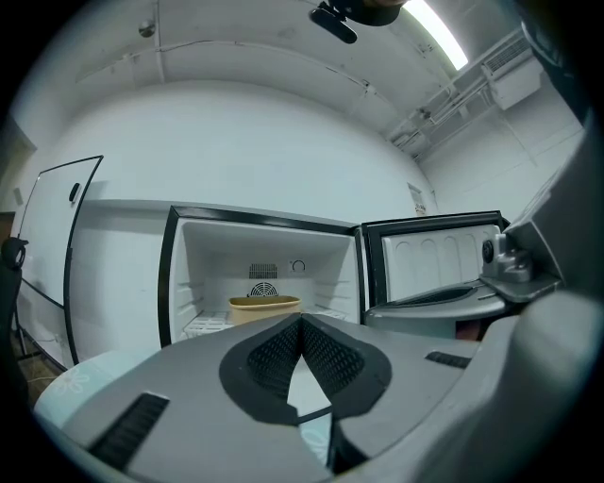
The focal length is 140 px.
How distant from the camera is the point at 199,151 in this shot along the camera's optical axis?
751 mm

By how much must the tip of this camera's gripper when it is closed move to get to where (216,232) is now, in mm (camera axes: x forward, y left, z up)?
(140, 173, 71)

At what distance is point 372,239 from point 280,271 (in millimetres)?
300

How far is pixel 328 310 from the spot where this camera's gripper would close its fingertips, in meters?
0.326

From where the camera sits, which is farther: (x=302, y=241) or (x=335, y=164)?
(x=335, y=164)

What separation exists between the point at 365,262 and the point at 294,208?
0.666 metres

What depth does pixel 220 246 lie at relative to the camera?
1.083 feet

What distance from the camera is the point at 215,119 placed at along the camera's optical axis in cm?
85.3

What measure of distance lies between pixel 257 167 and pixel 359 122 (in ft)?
6.068

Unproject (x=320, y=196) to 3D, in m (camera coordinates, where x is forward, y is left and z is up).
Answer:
(0.975, -0.127, 0.317)

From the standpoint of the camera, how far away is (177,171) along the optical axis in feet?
2.209

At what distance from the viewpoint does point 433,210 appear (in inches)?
69.90

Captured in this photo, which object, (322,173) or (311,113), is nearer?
(322,173)

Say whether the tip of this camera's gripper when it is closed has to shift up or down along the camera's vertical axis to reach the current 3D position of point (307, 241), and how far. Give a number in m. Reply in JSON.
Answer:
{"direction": "up", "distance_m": 0.055}

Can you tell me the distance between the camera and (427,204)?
171.4 centimetres

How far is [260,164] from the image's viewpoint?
889 millimetres

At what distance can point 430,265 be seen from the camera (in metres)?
0.264

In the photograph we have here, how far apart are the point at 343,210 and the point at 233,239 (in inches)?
35.11

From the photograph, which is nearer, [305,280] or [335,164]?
[305,280]

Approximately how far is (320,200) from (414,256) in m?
0.774

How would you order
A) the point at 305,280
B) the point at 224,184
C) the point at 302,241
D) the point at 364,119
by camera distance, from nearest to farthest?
the point at 302,241 → the point at 305,280 → the point at 224,184 → the point at 364,119

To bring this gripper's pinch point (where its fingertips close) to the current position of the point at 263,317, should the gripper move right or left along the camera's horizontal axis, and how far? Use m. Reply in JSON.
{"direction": "left", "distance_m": 0.088}

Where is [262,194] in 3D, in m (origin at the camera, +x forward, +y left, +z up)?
(0.845, 0.246, 0.292)

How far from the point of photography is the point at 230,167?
809 mm

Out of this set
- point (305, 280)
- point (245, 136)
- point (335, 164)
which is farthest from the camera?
point (335, 164)

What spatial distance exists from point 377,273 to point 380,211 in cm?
110.5

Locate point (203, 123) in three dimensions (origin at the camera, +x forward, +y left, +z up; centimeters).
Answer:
(80.5, 79.5, 95.4)
